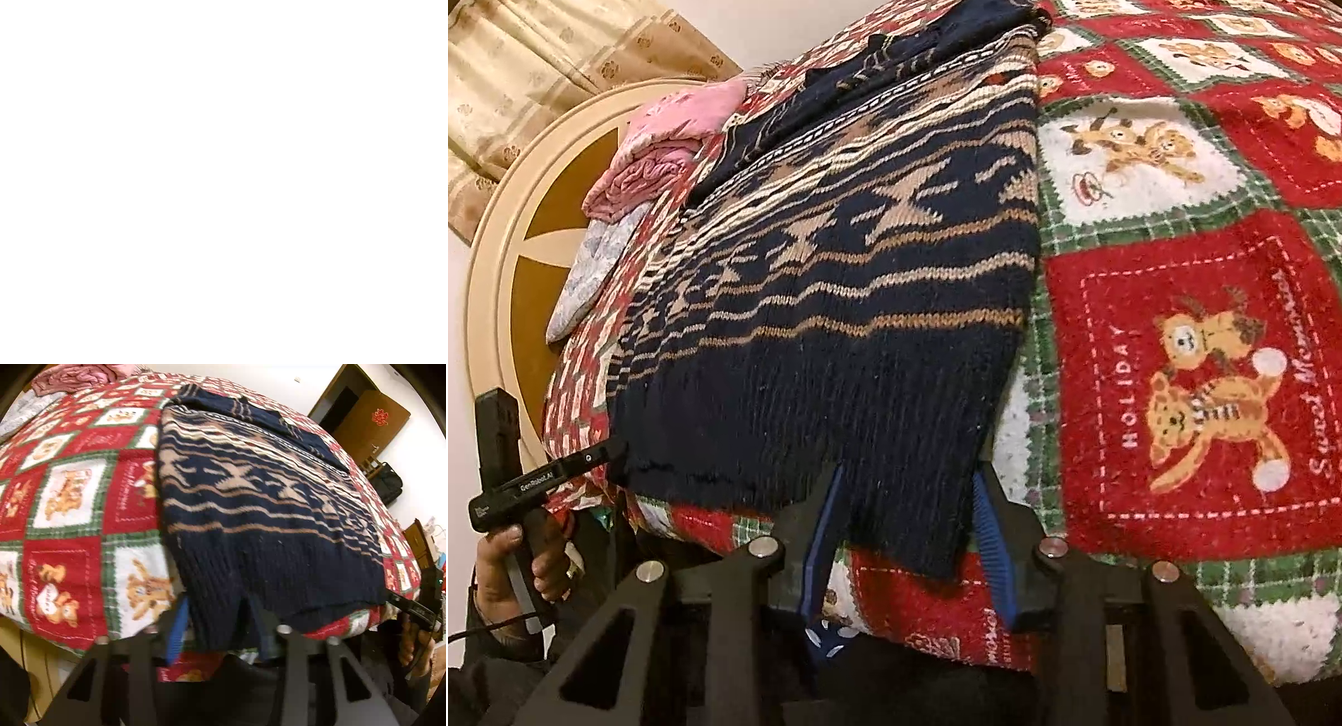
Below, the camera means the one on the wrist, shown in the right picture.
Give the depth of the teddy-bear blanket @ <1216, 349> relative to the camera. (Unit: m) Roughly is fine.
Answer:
0.08 meters.
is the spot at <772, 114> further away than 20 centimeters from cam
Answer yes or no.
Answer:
Yes.
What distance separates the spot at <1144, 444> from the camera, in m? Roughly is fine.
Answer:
0.08 meters.
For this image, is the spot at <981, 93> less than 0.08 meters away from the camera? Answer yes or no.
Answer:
No.
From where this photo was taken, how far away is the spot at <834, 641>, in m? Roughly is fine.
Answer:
0.25 meters.
